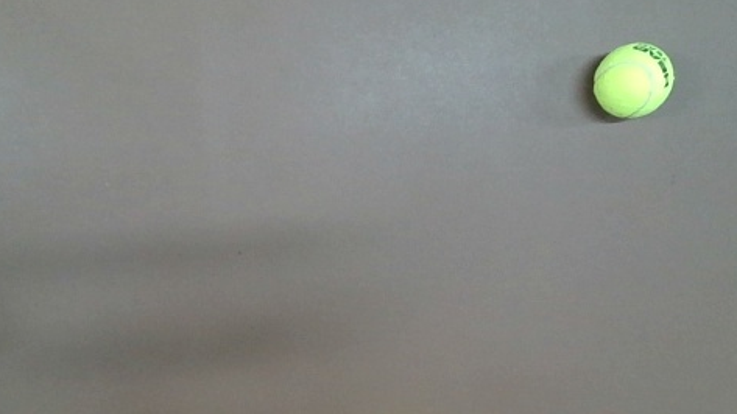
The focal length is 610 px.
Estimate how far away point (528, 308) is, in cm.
63.7
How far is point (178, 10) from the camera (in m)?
0.58
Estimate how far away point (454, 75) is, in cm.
58.7
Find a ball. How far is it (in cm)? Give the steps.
Pixel: (633, 80)
Opposite edges: (608, 54), (659, 105)
Apparent size = √((659 − 608)² + (105 − 54)²) = 72 px
True size ≈ 6.4 cm
Depth = focal length × true size ÷ apparent size = 610 × 6.4 ÷ 72 = 54.2 cm
